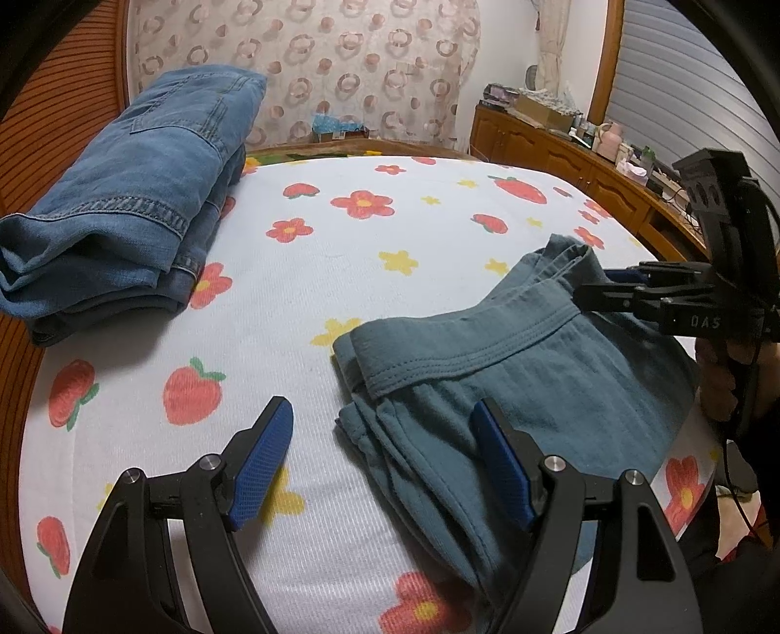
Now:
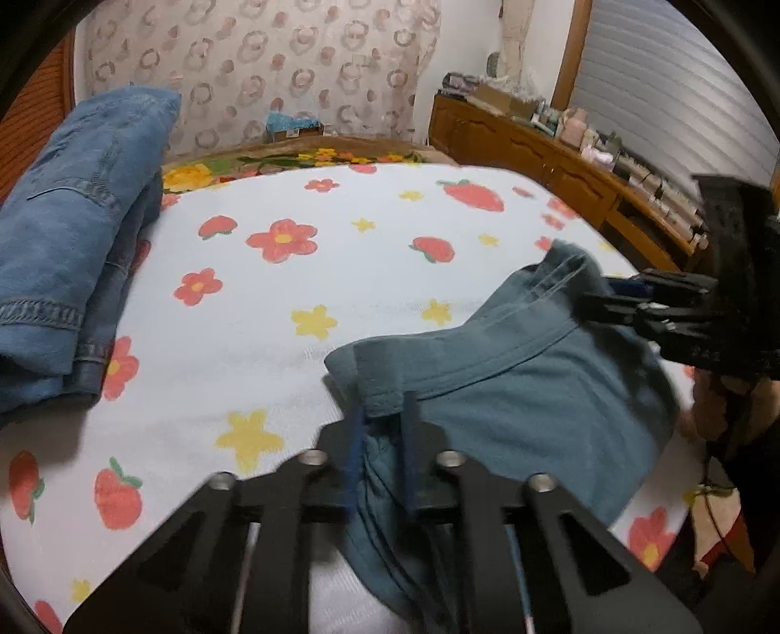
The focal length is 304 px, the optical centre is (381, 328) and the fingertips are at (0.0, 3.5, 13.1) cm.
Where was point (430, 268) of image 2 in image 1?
[489, 236]
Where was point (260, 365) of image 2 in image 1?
[353, 287]
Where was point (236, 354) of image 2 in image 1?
[330, 278]
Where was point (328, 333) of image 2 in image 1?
[411, 270]
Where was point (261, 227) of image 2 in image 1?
[342, 193]
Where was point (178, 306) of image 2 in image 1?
[271, 242]
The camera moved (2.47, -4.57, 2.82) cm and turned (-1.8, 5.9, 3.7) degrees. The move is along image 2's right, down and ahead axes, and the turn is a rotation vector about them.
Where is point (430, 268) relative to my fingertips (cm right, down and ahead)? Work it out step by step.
In image 1: (489, 236)
Lens distortion: too large to triangulate
Depth: about 20.7 cm
Right of the camera = (x - centre x) * depth / focal length = (430 - 381) * 20.7 / 304 = 3.3 cm
Down from the camera = (y - centre y) * depth / focal length = (268 - 328) * 20.7 / 304 = -4.1 cm
Offset = (right, down, depth) - fingertips = (3.3, -4.1, 20.7) - (0.0, 3.5, 13.1) = (3.3, -7.6, 7.6) cm
Between the fingers? no
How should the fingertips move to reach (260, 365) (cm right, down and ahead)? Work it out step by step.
In image 1: (353, 287)
Lens distortion: small
With the camera's turn undone = (353, 287) rotated by (1.8, -5.9, -3.7) degrees = (318, 279)
Shift in y = 279 - 365 = -86 px
Pixels from centre = 279 - 328 = -49 px
Depth = (focal length * move down - pixels from centre * move ahead) / shift = (304 * (-4.57) - (-49) * 2.82) / (-86) = (-1389.28 - (-138.18)) / (-86) = -1251.1 / (-86) = 14.5 cm
Right of the camera: about -6.1 cm
Down from the camera: about 1.8 cm
Offset = (right, down, depth) - fingertips = (-6.1, 1.8, 14.5) - (0.0, 3.5, 13.1) = (-6.1, -1.7, 1.4) cm
Between the fingers? no
